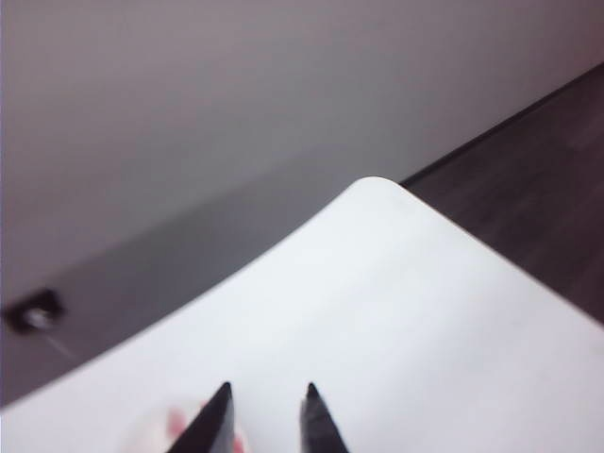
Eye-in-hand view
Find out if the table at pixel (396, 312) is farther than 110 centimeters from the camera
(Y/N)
N
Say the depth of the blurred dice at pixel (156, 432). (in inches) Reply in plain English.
The distance from the camera to the blurred dice at pixel (156, 432) is 15.8 inches.
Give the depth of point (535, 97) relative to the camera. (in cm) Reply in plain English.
Relative to the camera, point (535, 97) sits at a depth of 203.0 centimeters.
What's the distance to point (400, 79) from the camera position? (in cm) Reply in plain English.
The estimated depth of point (400, 79) from the camera is 118.0 centimeters.
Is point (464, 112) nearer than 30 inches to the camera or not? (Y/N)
N
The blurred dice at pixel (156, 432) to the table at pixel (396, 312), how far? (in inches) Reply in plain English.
The direct distance between the blurred dice at pixel (156, 432) and the table at pixel (396, 312) works out to 11.5 inches.
